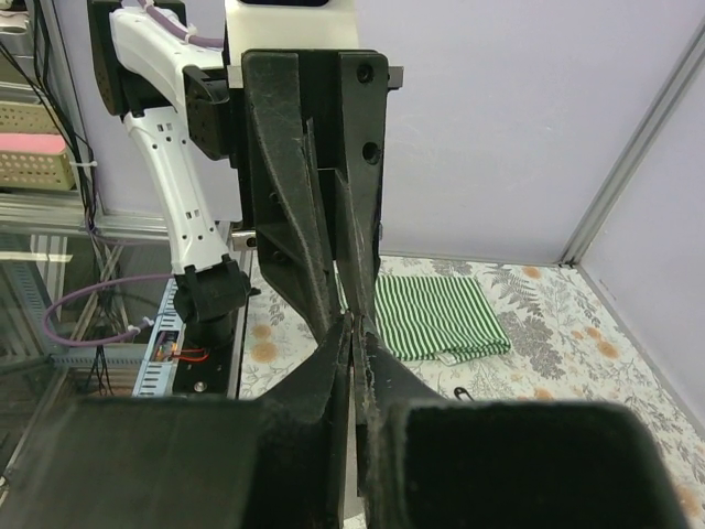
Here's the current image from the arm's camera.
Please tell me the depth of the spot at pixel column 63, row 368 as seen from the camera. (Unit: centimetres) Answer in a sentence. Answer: Looking through the camera, the spot at pixel column 63, row 368 is about 63.0 centimetres away.
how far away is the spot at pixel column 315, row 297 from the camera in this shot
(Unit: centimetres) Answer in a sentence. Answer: The spot at pixel column 315, row 297 appears at a camera distance of 16.4 centimetres.
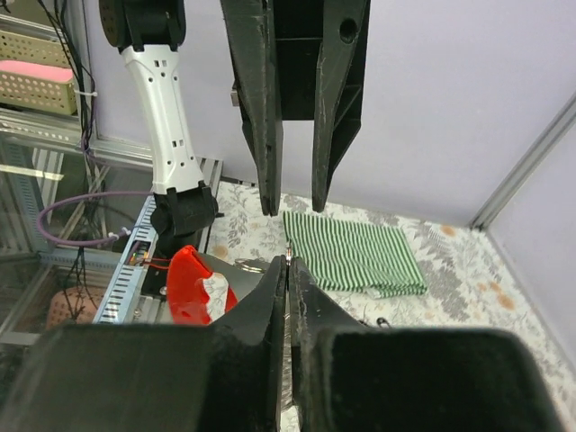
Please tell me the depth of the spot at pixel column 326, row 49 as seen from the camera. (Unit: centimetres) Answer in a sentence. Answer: Looking through the camera, the spot at pixel column 326, row 49 is about 15.5 centimetres away.
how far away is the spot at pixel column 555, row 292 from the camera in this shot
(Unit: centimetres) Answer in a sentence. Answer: The spot at pixel column 555, row 292 appears at a camera distance of 74.6 centimetres.
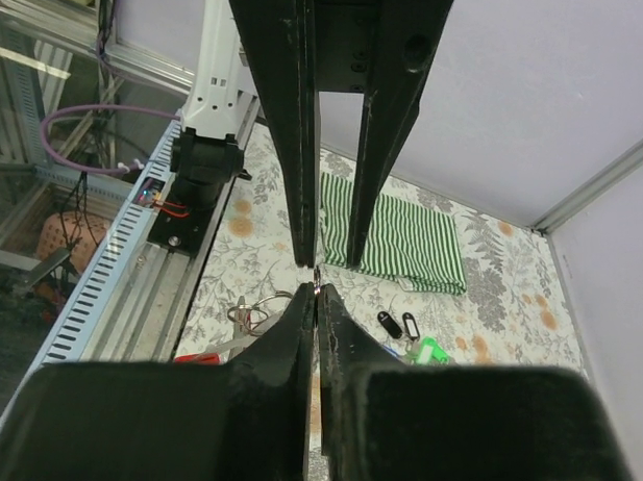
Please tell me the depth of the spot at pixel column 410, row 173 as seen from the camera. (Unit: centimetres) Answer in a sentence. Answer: Looking through the camera, the spot at pixel column 410, row 173 is about 91.7 centimetres away.
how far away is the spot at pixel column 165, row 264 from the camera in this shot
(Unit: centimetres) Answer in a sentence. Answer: The spot at pixel column 165, row 264 appears at a camera distance of 54.0 centimetres.
